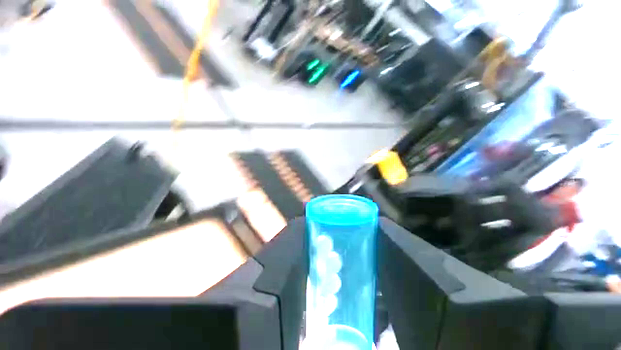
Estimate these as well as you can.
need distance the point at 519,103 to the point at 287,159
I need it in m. 2.27 m
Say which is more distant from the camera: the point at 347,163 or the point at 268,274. the point at 347,163
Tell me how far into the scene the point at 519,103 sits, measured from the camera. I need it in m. 0.80 m
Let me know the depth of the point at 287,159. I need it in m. 2.94 m
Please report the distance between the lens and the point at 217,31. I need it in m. 4.13 m
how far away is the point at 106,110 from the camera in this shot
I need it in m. 1.91 m
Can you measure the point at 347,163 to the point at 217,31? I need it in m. 2.45 m
